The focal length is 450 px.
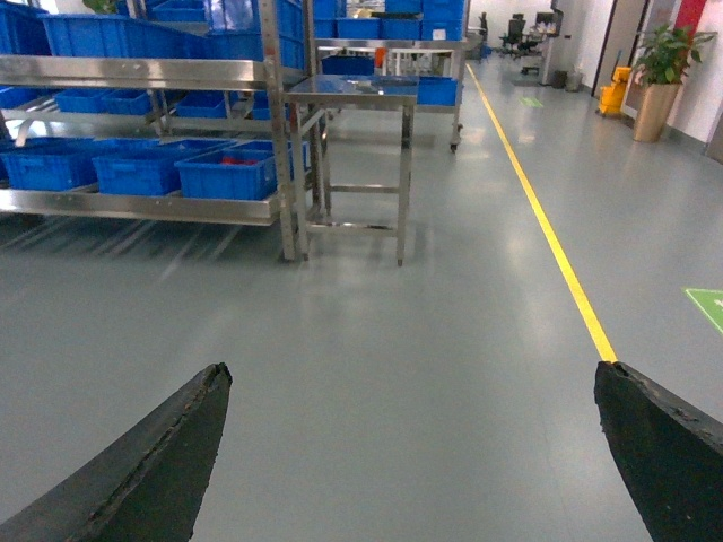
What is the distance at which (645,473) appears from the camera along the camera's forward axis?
86 mm

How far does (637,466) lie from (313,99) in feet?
6.222

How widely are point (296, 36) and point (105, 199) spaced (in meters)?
1.192

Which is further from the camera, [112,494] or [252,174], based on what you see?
[252,174]

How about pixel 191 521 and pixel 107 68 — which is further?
pixel 107 68

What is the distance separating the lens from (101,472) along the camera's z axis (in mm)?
67

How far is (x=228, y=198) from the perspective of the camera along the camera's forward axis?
1.925 meters

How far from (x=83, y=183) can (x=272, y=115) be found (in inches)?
40.01

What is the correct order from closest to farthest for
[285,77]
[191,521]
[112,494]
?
[112,494]
[191,521]
[285,77]

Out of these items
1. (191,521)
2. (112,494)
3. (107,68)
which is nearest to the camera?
(112,494)

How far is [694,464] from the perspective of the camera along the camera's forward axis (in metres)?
0.075

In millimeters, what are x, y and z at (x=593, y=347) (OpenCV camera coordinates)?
(829, 245, 1659)

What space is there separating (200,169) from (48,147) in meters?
1.049

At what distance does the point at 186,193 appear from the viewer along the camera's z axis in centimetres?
194.2

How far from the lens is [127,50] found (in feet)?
5.622

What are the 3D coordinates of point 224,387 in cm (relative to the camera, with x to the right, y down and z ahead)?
(-3.1, 2.3, 9.7)

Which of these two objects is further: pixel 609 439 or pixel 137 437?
pixel 609 439

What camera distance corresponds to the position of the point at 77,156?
6.798ft

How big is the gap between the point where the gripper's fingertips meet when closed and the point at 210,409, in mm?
42

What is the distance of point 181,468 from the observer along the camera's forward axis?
7.8 cm

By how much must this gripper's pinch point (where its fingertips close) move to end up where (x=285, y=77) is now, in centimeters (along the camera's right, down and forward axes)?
(-36.0, -88.7, 181.4)

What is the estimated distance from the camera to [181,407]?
0.265 feet

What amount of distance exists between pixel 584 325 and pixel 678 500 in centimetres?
187.5

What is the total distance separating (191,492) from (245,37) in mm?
2311

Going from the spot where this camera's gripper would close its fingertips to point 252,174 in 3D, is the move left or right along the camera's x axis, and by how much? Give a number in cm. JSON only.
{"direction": "left", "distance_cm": 48.4}

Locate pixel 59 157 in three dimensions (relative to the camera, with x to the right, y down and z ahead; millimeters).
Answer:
(-1370, -548, 2002)

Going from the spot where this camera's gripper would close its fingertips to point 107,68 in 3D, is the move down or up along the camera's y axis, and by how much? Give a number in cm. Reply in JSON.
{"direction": "up", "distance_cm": 81.7}
